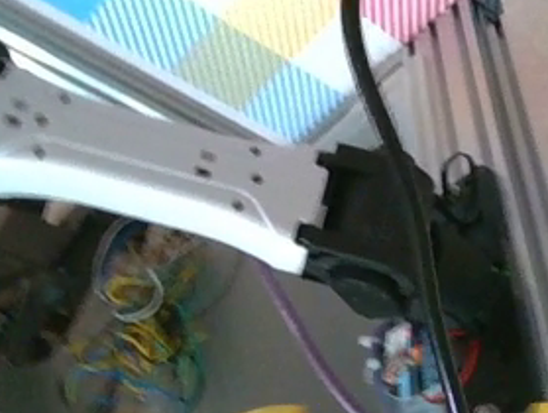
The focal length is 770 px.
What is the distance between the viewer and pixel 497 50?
2.088 feet

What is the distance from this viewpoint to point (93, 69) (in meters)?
0.76

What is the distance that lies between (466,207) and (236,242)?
0.631 ft

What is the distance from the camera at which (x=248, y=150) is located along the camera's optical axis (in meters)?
0.43

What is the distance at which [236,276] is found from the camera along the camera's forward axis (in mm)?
837

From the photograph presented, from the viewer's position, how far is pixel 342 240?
418 mm

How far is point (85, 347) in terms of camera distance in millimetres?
882

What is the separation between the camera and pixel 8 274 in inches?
149.07

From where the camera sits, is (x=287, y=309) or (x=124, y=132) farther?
(x=287, y=309)

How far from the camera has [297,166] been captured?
1.419 feet

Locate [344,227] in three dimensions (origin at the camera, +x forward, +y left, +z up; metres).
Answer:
(0.423, -0.039, -0.011)

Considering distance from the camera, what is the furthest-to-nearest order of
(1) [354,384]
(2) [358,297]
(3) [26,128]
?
(1) [354,384] > (2) [358,297] > (3) [26,128]

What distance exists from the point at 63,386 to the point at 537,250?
1342 mm

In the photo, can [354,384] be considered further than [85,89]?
No

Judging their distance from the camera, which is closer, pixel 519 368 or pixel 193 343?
pixel 519 368

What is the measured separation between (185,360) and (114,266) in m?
0.17

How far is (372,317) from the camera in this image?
473 millimetres

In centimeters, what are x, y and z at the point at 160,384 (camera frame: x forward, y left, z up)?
(83.5, 11.3, -18.1)

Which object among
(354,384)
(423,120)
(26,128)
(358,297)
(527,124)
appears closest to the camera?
(26,128)

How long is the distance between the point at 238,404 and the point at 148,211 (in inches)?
13.49

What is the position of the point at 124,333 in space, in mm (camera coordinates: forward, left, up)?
(837, 149, -128)

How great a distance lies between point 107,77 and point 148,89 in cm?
4.2

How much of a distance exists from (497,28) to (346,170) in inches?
12.30
